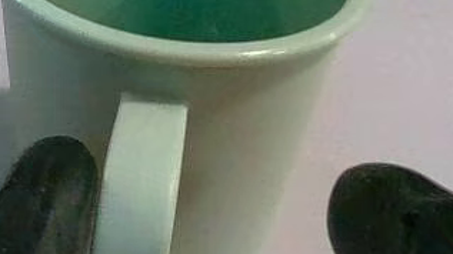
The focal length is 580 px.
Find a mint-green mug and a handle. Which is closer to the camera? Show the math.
Mint-green mug: at (177, 17), depth: about 19.0 cm
Handle: at (136, 209), depth: about 9.4 cm
Compare the depths: 9.4 < 19.0
Closer to the camera: handle
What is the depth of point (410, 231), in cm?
7.9
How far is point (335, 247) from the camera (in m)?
0.10
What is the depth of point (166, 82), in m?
0.11
